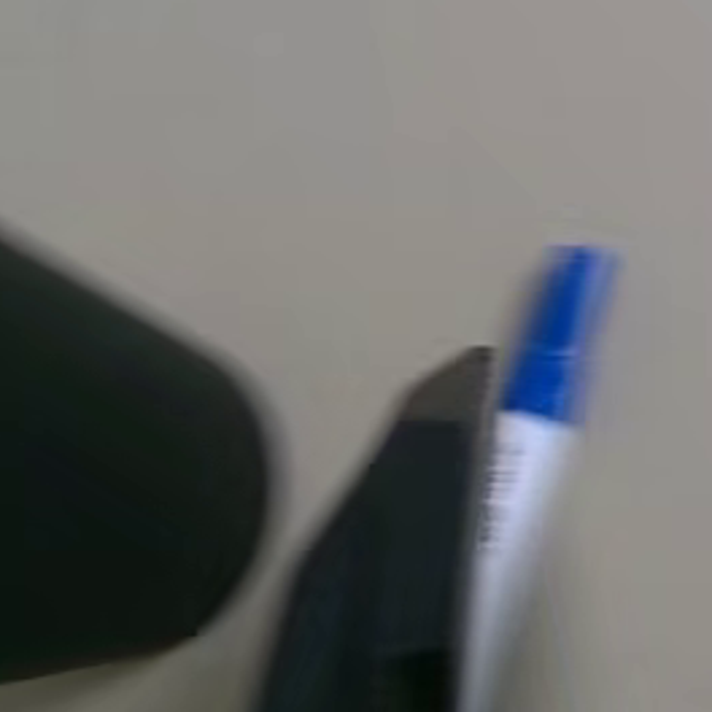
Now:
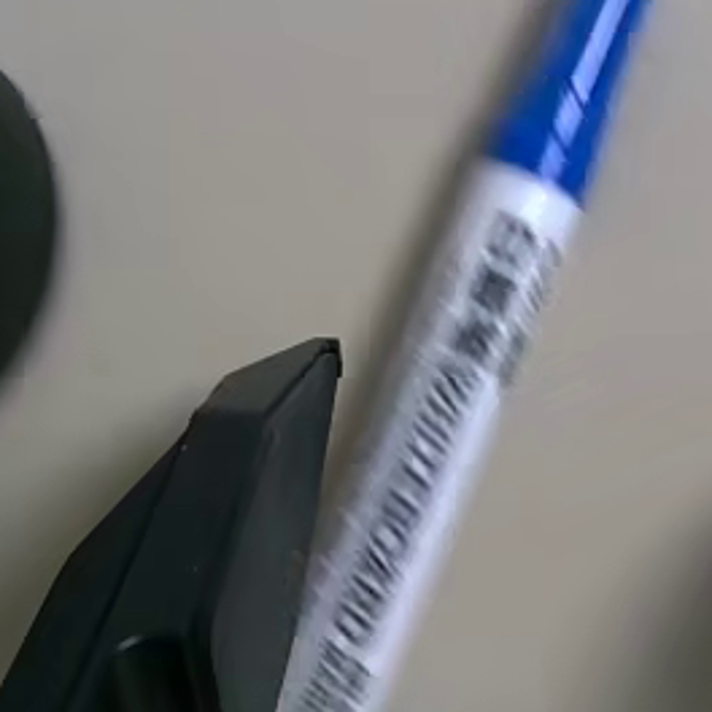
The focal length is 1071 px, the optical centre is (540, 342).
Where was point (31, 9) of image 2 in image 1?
[233, 348]
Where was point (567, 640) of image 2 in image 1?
out of view
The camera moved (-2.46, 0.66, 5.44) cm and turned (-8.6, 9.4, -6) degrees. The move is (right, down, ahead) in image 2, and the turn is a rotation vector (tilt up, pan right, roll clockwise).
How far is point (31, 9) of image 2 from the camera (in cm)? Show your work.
Same point in image 1: (233, 348)
Lens distortion: small
Without the rotation = (233, 348) rotated by (8.6, -9.4, 6) degrees = (36, 137)
Shift in y = 137 − 9 = 128 px
Pixels from centre = 137 − 342 = -205 px
Depth = (focal length × move down − pixels from centre × move ahead) / shift = (1071 × 0.66 − (-205) × 5.44) / 128 = (706.86 − (-1115.2)) / 128 = 1822.06 / 128 = 14.2 cm
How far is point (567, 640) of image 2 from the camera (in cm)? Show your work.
Same point in image 1: out of view, so can't triangulate
Estimated depth ≈ 13.2 cm
